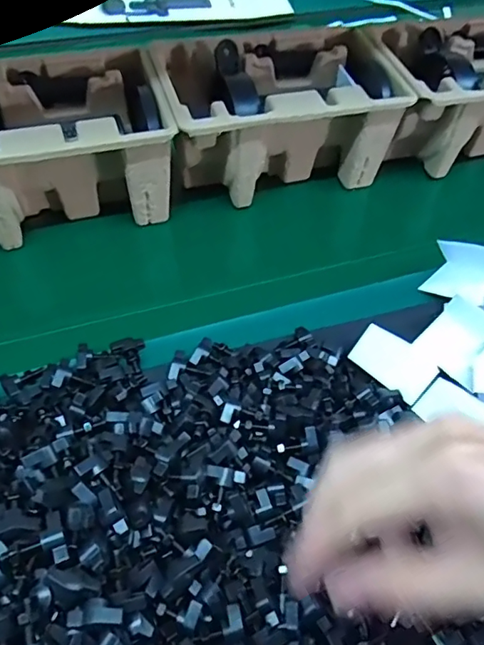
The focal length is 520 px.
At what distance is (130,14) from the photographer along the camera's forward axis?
71.6cm

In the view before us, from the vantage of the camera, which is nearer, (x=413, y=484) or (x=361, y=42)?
(x=413, y=484)

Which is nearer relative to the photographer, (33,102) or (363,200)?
(33,102)

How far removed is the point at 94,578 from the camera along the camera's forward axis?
0.26 meters

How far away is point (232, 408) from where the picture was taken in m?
0.35

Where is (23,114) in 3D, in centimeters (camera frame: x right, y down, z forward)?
(-19.6, -18.7, 46.6)

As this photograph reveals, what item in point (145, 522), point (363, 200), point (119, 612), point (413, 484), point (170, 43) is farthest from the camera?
point (363, 200)

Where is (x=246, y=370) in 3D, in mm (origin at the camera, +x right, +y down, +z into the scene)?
(4, 37, 397)

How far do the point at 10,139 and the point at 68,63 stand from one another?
12.4 cm

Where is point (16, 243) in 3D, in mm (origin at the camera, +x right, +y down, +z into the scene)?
(-207, -73, 477)

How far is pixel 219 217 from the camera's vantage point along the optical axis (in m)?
0.55

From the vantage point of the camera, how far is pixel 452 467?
0.18m

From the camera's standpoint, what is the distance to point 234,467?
0.33m

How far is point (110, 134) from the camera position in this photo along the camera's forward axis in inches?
16.67

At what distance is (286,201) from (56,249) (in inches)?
9.65

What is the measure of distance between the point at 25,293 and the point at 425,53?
481 mm

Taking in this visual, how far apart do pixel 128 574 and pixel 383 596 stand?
0.14 m

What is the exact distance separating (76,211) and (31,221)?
44 mm

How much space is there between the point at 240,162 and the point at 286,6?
0.44 m

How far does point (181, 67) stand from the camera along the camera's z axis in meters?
0.50

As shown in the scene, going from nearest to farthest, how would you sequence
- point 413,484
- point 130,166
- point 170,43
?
point 413,484 → point 130,166 → point 170,43

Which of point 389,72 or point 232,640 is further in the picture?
point 389,72

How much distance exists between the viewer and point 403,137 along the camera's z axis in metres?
0.55
